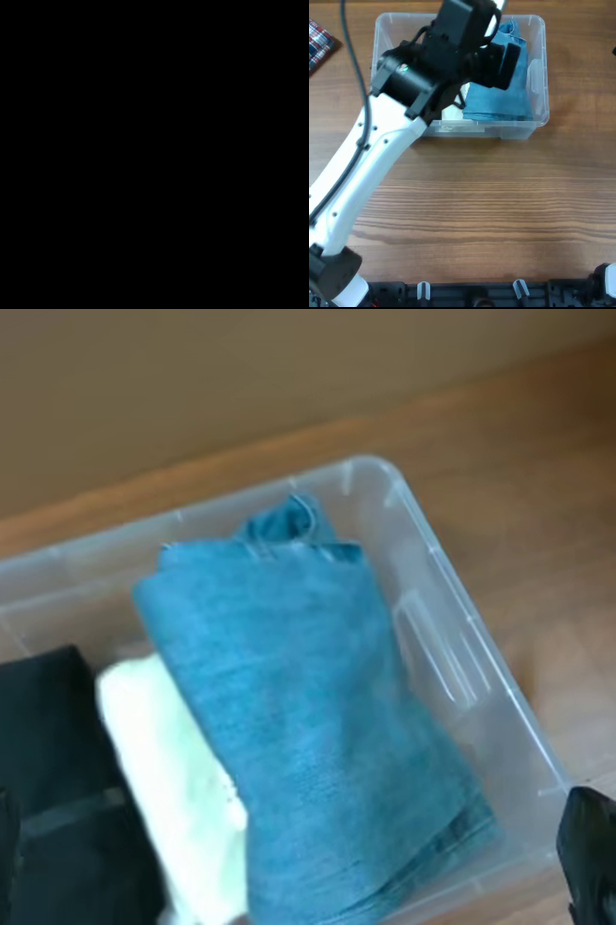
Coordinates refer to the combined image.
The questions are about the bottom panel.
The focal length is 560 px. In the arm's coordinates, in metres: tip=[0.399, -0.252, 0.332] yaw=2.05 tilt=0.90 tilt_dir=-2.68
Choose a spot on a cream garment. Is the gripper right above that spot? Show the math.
Cream garment: at (177, 789)
Where the gripper would land: (282, 857)
Error right in the picture ≈ -0.067 m
Error up in the picture ≈ 0.042 m
Picture right, in the arm's axes = (cos(yaw), sin(yaw)) = (cos(2.05), sin(2.05)) = (-0.461, 0.887)
Picture up, in the arm's axes = (-sin(yaw), cos(yaw)) = (-0.887, -0.461)
Move = error right × picture right + error up × picture up = -0.067 × (-0.461, 0.887) + 0.042 × (-0.887, -0.461) = (-0.006, -0.079) m
Target = tip + move = (0.399, -0.252) + (-0.006, -0.079) = (0.393, -0.331) m
Length of the move = √((-0.006)² + (-0.079)²) = 0.079 m
Lined up (within 0.02 m)? 0.079 ≥ 0.02, so no
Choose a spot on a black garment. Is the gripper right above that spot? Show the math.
Black garment: at (29, 771)
Where the gripper would land: (282, 857)
Error right in the picture ≈ -0.164 m
Error up in the picture ≈ 0.051 m
Picture right, in the arm's axes = (cos(yaw), sin(yaw)) = (cos(2.05), sin(2.05)) = (-0.461, 0.887)
Picture up, in the arm's axes = (-sin(yaw), cos(yaw)) = (-0.887, -0.461)
Move = error right × picture right + error up × picture up = -0.164 × (-0.461, 0.887) + 0.051 × (-0.887, -0.461) = (0.030, -0.169) m
Target = tip + move = (0.399, -0.252) + (0.030, -0.169) = (0.429, -0.421) m
Length of the move = √(0.030² + (-0.169)²) = 0.172 m
Lined up (within 0.02 m)? 0.172 ≥ 0.02, so no
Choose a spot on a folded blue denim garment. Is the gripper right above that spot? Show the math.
Folded blue denim garment: at (295, 720)
Where the gripper would land: (282, 857)
Error right in the picture ≈ 0.005 m
Error up in the picture ≈ 0.063 m
Picture right, in the arm's axes = (cos(yaw), sin(yaw)) = (cos(2.05), sin(2.05)) = (-0.461, 0.887)
Picture up, in the arm's axes = (-sin(yaw), cos(yaw)) = (-0.887, -0.461)
Move = error right × picture right + error up × picture up = 0.005 × (-0.461, 0.887) + 0.063 × (-0.887, -0.461) = (-0.058, -0.025) m
Target = tip + move = (0.399, -0.252) + (-0.058, -0.025) = (0.341, -0.277) m
Length of the move = √((-0.058)² + (-0.025)²) = 0.063 m
Lined up (within 0.02 m)? 0.063 ≥ 0.02, so no
